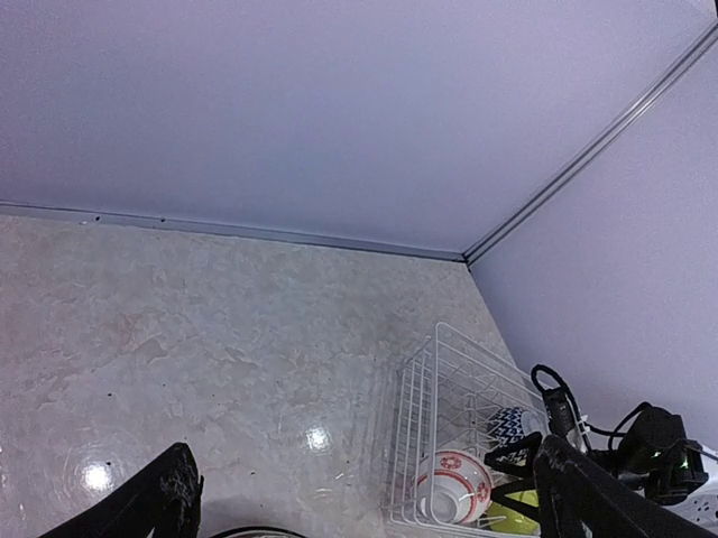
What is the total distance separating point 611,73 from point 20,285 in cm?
102.7

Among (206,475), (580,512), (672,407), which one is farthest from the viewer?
(672,407)

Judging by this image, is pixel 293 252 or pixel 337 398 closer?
pixel 337 398

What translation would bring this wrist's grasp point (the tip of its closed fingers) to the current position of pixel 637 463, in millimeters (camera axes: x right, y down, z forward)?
(290, 153, 215)

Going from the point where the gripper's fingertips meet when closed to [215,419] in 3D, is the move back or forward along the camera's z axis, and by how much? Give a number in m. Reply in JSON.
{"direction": "forward", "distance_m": 0.332}

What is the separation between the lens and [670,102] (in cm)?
65.2

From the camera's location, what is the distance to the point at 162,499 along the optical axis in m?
0.074

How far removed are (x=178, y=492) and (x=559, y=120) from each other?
83.6 cm

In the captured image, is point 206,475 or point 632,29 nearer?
point 206,475

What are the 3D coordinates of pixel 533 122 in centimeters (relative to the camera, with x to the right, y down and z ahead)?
(33.2, -28.2, 67.4)

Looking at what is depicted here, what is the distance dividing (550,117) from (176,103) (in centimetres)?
65.7

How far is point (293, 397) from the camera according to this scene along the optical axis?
507 mm

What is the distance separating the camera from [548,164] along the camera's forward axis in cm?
81.8

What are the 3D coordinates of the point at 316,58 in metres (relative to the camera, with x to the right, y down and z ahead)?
(-0.053, -0.260, 0.440)

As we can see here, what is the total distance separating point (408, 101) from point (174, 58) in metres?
0.334

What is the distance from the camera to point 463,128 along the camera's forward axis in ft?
2.085

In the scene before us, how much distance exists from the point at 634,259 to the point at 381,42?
2.303 feet

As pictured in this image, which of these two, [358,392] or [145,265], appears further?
[358,392]

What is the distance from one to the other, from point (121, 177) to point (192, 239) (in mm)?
143

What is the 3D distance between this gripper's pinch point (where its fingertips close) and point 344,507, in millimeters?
434

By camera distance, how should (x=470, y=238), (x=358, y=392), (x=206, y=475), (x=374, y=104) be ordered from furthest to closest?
(x=470, y=238) → (x=358, y=392) → (x=374, y=104) → (x=206, y=475)

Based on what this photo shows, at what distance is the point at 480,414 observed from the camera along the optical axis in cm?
70.3

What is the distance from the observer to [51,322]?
362 millimetres

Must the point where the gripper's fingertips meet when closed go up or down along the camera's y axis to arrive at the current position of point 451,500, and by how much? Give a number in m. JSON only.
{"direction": "down", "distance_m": 0.220}

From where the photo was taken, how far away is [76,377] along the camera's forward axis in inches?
13.79

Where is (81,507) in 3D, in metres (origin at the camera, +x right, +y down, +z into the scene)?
(-0.278, 0.237, 0.275)

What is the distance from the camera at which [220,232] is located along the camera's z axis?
0.608 m
